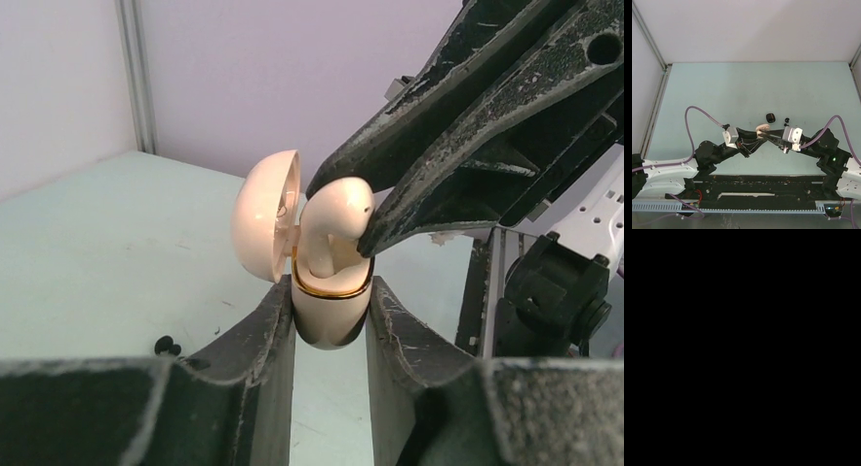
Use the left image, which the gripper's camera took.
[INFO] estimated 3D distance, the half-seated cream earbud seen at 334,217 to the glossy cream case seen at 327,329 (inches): 1.3
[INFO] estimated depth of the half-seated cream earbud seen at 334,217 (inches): 3.8
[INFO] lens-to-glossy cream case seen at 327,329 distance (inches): 4.4
